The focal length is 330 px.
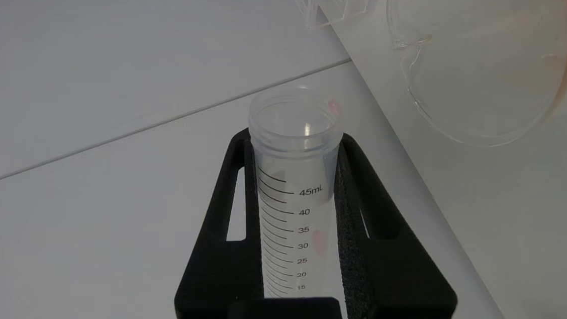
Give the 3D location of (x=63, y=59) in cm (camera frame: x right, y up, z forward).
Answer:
(-29.3, 13.4, 41.2)

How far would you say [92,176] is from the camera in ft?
1.172

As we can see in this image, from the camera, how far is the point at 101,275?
323 mm

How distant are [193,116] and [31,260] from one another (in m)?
0.229

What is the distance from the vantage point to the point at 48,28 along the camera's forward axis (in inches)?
17.02

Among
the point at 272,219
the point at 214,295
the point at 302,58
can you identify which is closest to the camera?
the point at 214,295

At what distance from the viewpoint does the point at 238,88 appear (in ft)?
1.344

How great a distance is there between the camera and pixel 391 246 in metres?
0.078

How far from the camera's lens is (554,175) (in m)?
0.232

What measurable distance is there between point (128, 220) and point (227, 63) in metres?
0.229

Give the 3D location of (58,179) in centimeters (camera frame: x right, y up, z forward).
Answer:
(-25.6, -2.3, 35.4)

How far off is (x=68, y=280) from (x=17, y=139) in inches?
7.25

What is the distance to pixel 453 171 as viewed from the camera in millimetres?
341

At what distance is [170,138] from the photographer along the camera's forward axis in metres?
0.380

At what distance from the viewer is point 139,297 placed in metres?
0.318

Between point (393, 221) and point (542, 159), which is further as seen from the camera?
point (542, 159)

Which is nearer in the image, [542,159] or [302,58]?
[542,159]

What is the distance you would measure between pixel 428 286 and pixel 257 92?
364 millimetres

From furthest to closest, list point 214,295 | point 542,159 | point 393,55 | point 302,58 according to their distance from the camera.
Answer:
point 302,58 > point 393,55 > point 542,159 > point 214,295

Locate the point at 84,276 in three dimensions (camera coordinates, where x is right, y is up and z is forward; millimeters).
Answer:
(-202, -119, 321)

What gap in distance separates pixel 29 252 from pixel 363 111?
16.21 inches

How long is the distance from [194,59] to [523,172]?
1.224 feet

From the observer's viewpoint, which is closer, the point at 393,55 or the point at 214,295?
the point at 214,295
